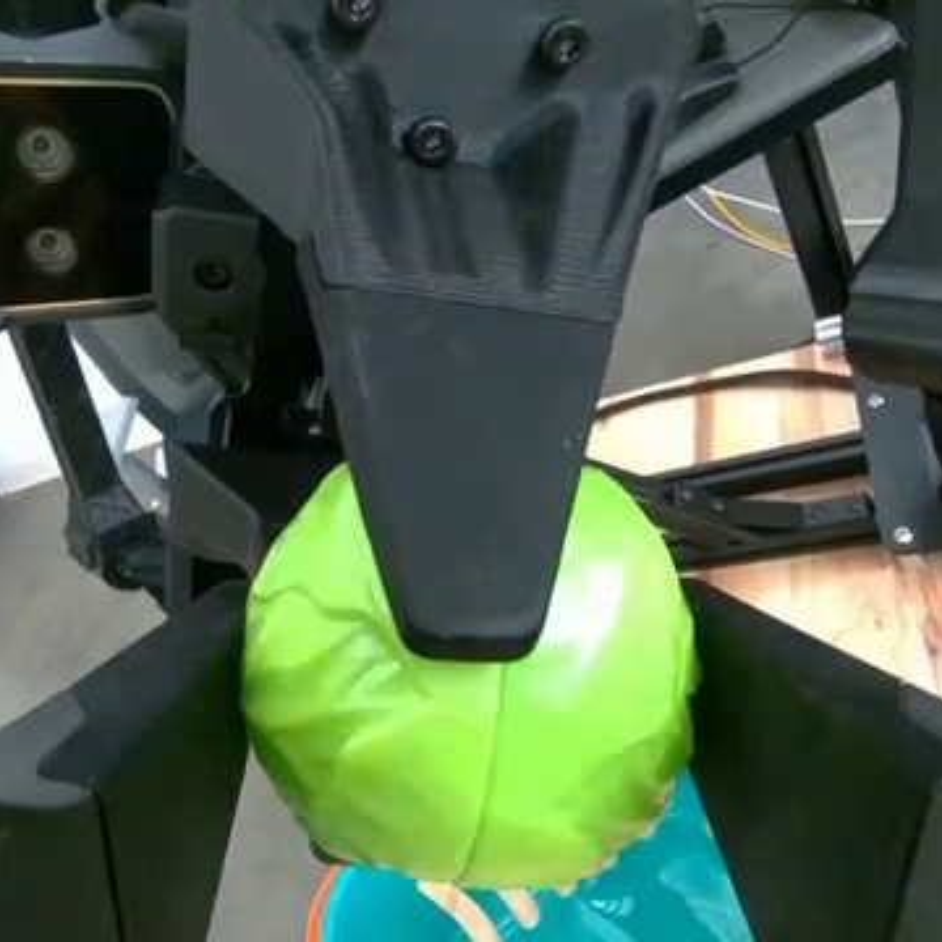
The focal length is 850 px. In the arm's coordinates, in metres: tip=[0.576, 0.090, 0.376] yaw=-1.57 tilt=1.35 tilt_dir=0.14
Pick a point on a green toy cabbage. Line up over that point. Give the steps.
Green toy cabbage: at (467, 773)
Going straight down, the gripper lands at: (467, 616)
Offset right in the image ≈ 0.002 m
Offset up in the image ≈ -0.028 m
Image right, in the arm's axes = (cos(yaw), sin(yaw)) = (cos(-1.57), sin(-1.57)) = (0.001, -1.000)
Image up, in the arm's axes = (-sin(yaw), cos(yaw)) = (1.000, 0.001)
Move = offset right · image right + offset up · image up = 0.002 · (0.001, -1.000) + (-0.028) · (1.000, 0.001) = (-0.028, -0.002) m
Goal = tip + move = (0.576, 0.090) + (-0.028, -0.002) = (0.548, 0.088) m
Distance to move = √((-0.028)² + (-0.002)²) = 0.028 m
Lined up already (within 0.02 m)? 0.028 ≥ 0.02, so no
